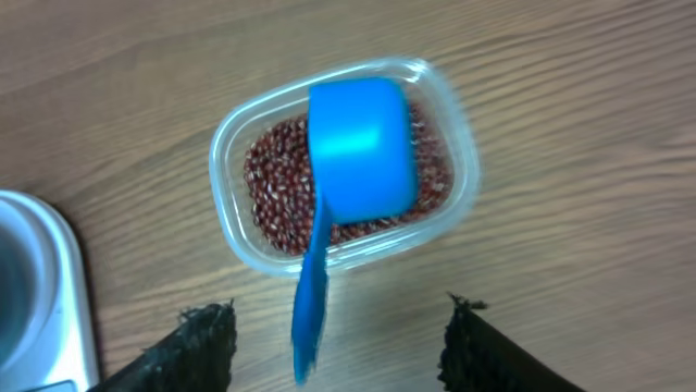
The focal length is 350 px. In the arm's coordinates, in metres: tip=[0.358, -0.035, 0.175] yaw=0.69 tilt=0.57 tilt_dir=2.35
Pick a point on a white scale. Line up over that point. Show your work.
White scale: at (47, 339)
Spot straight below the gripper: (359, 272)
Offset right in the image: about -0.234 m
Offset up in the image: about -0.052 m
Image right, in the arm's axes = (cos(yaw), sin(yaw)) = (cos(0.69), sin(0.69)) = (0.771, 0.637)
Image up, in the arm's axes = (-sin(yaw), cos(yaw)) = (-0.637, 0.771)
Move = offset right * image right + offset up * image up = -0.234 * (0.771, 0.637) + (-0.052) * (-0.637, 0.771) = (-0.147, -0.189) m
Target = tip + move = (0.358, -0.035) + (-0.147, -0.189) = (0.211, -0.224) m
Distance to move = sqrt((-0.147)^2 + (-0.189)^2) = 0.239 m
Lined up before the move (within 0.02 m)? 0.239 >= 0.02, so no
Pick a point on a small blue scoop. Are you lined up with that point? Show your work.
Small blue scoop: at (361, 148)
Spot straight below the gripper: (359, 272)
Offset right in the image: about 0.003 m
Offset up in the image: about 0.070 m
Image right, in the arm's axes = (cos(yaw), sin(yaw)) = (cos(0.69), sin(0.69)) = (0.771, 0.637)
Image up, in the arm's axes = (-sin(yaw), cos(yaw)) = (-0.637, 0.771)
Move = offset right * image right + offset up * image up = 0.003 * (0.771, 0.637) + 0.070 * (-0.637, 0.771) = (-0.042, 0.056) m
Target = tip + move = (0.358, -0.035) + (-0.042, 0.056) = (0.316, 0.021) m
Distance to move = sqrt((-0.042)^2 + 0.056^2) = 0.070 m
Lined up (within 0.02 m)? 0.070 >= 0.02, so no
